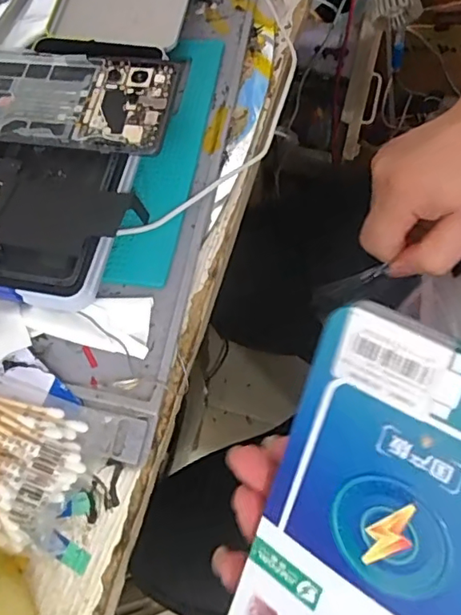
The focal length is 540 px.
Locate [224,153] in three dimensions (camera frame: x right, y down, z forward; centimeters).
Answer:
(-0.4, -10.0, 33.3)

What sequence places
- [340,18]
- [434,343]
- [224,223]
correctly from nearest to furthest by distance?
1. [434,343]
2. [224,223]
3. [340,18]

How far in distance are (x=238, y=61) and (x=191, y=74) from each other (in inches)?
1.43

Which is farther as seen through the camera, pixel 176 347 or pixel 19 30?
pixel 19 30

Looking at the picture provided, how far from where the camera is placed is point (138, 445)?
0.27 meters

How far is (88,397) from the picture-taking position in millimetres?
277

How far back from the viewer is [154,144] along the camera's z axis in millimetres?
300

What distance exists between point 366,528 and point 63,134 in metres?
0.26

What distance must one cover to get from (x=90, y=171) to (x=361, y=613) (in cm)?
24.8

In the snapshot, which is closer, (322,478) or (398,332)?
(398,332)

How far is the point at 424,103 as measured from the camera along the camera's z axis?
3.330 feet

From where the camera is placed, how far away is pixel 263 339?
682 mm

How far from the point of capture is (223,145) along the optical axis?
0.33 m

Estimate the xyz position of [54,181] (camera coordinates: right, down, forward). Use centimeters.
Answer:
(-10.5, -7.6, 30.7)

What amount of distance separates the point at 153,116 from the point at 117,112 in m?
0.02

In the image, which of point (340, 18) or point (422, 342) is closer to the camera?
point (422, 342)

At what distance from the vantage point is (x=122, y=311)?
292 mm

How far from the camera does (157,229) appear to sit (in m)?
0.31

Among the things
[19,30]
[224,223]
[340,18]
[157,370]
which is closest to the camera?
[157,370]

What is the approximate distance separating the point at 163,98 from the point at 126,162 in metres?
0.05

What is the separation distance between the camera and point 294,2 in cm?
39.7

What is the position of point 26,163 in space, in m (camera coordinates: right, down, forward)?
(-0.124, -0.087, 0.309)

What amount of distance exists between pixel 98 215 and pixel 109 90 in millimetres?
87
